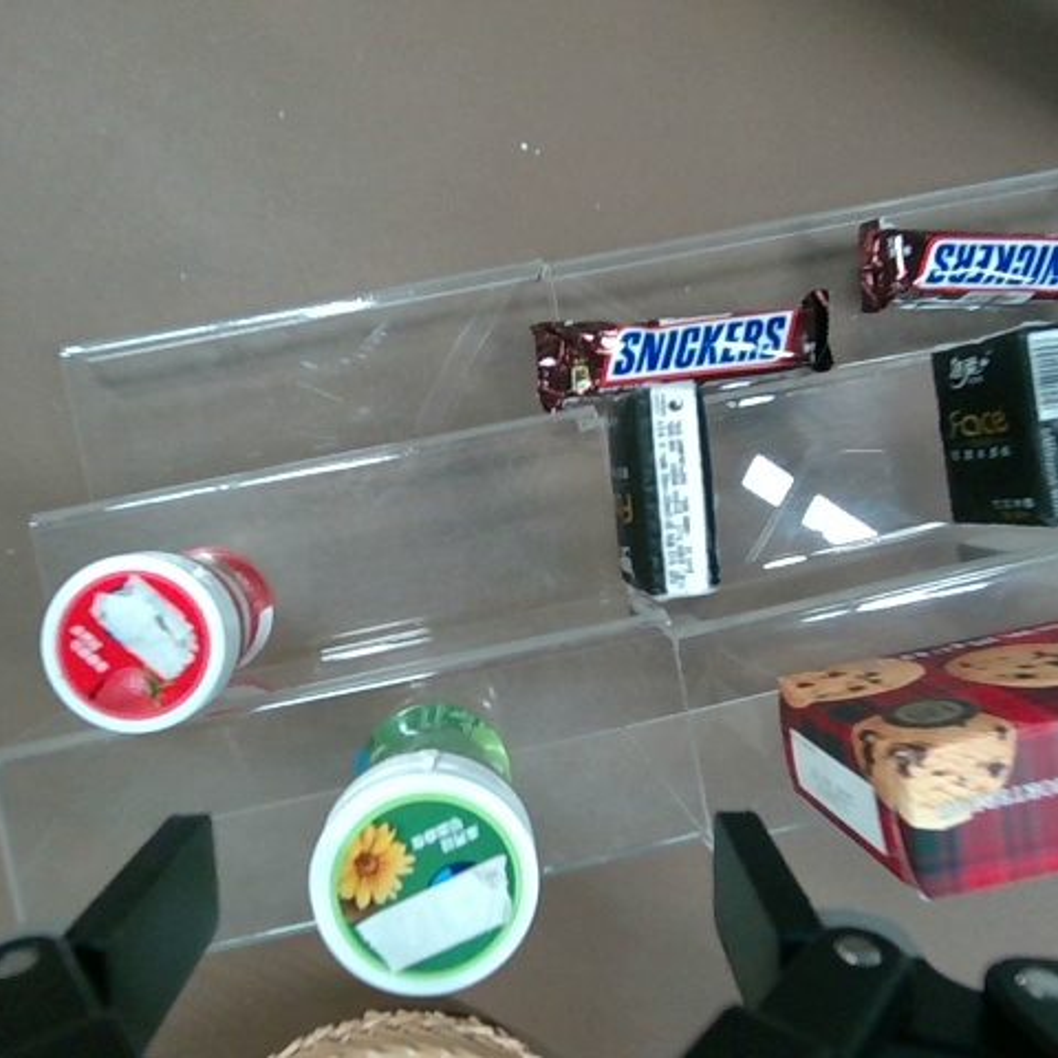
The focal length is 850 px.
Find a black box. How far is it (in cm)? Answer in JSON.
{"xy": [1012, 417], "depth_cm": 31.0}
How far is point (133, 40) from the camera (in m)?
0.416
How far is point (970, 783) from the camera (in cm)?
21.1
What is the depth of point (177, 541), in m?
0.421
